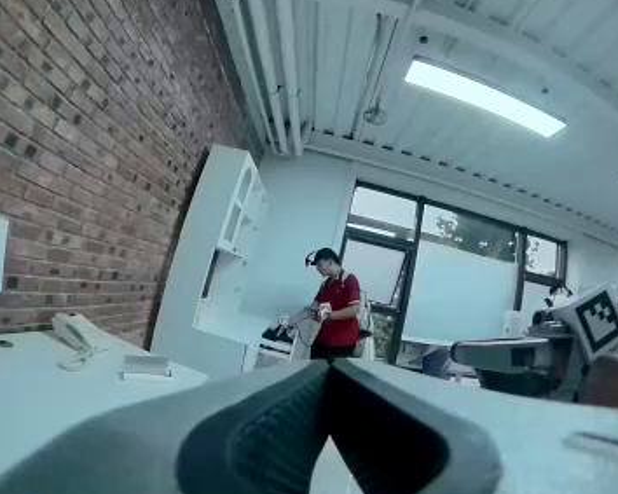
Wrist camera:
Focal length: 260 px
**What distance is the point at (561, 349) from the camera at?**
The range from the camera to the point at (561, 349) is 0.20 m.

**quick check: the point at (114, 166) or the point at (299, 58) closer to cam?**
Between the point at (299, 58) and the point at (114, 166), the nearer to the camera turns out to be the point at (114, 166).

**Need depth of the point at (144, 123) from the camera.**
The z-distance from the camera to the point at (144, 123) is 1.06 m.

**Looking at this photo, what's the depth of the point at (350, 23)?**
From where the picture was taken, the point at (350, 23) is about 1.47 m away.

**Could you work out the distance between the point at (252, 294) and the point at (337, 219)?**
The distance separating the point at (252, 294) and the point at (337, 219) is roughly 1.23 m.

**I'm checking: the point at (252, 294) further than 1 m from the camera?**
Yes

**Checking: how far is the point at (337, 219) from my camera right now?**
The distance from the camera to the point at (337, 219) is 2.89 m.

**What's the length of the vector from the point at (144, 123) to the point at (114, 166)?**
The segment joining the point at (144, 123) and the point at (114, 166) has a length of 0.26 m.

